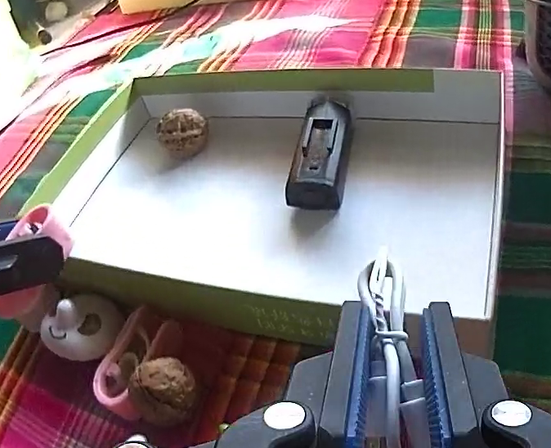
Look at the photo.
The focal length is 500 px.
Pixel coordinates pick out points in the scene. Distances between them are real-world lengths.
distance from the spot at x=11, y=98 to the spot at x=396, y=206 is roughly 41.0 centimeters
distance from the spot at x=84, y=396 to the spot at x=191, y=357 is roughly 5.8 centimeters
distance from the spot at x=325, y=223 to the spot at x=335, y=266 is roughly 2.6 centimeters
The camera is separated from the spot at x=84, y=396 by 21.4 centimeters.
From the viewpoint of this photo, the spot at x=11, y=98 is 45.1 centimeters away.
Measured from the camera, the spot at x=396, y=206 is 23.5 centimeters away.
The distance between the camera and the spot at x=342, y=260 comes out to 22.4 centimeters.
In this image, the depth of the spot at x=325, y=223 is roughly 24.1 centimeters.
